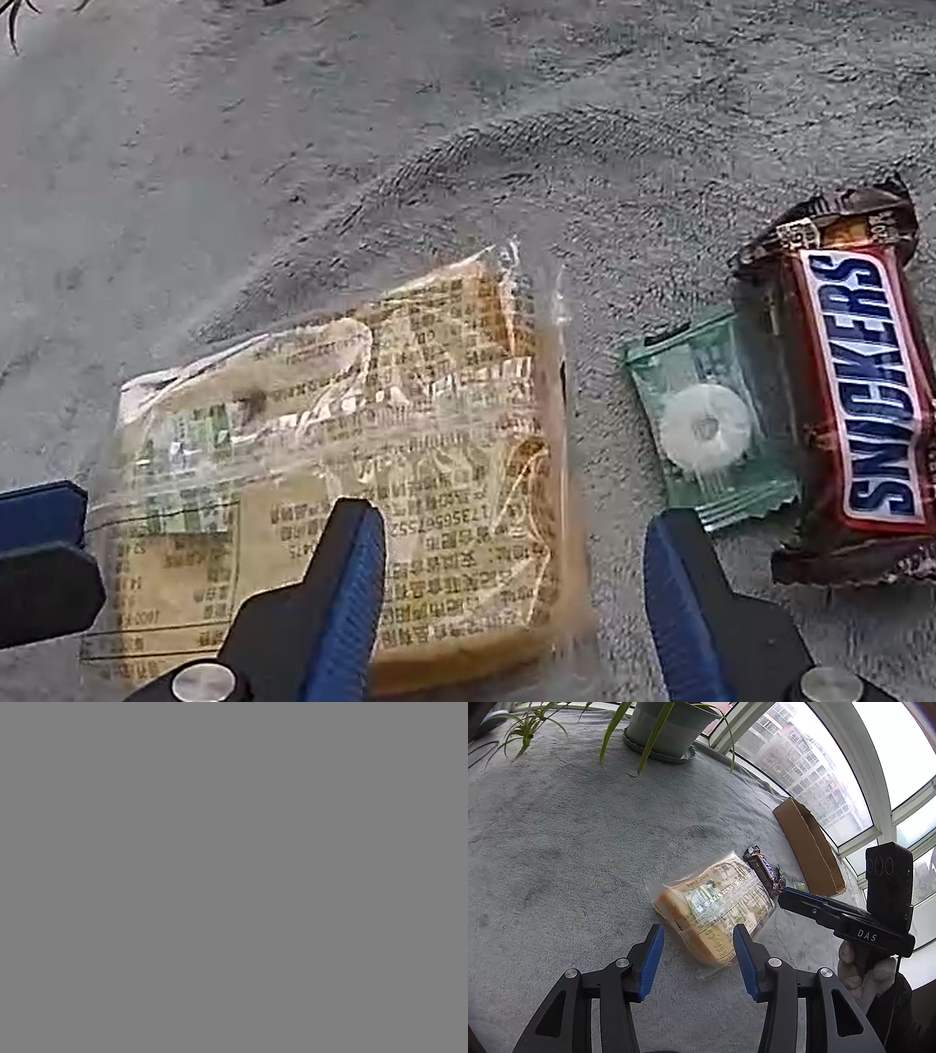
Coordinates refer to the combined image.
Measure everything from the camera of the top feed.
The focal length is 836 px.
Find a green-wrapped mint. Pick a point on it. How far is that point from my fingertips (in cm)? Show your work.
Where the fingertips would meet: pixel (509, 546), depth: about 12.9 cm
Green-wrapped mint: pixel (702, 422), depth: about 15.9 cm
Forward = object depth - fingertip depth = 15.9 - 12.9 = 3.0 cm
Right of the fingertips: about 3.8 cm
Down from the fingertips: about -1.6 cm
Total distance = sqrt(forward^2 + right^2 + down^2) = sqrt(3.0^2 + 3.8^2 + (-1.6)^2) = 5.1 cm
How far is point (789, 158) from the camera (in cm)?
18.0
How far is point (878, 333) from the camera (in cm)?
13.8
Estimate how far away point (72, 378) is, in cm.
25.1
